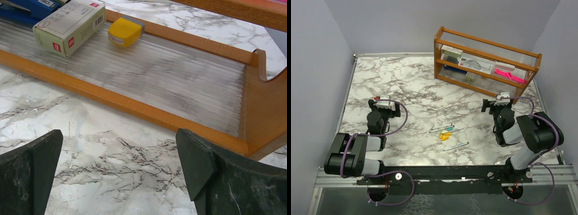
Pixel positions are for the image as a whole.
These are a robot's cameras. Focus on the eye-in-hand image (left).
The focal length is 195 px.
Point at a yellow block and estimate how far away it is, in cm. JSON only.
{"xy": [125, 31], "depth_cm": 29.7}
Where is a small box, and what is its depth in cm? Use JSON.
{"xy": [68, 24], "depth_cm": 27.2}
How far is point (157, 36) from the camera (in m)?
0.351
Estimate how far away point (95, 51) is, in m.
0.315
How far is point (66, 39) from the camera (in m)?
0.260
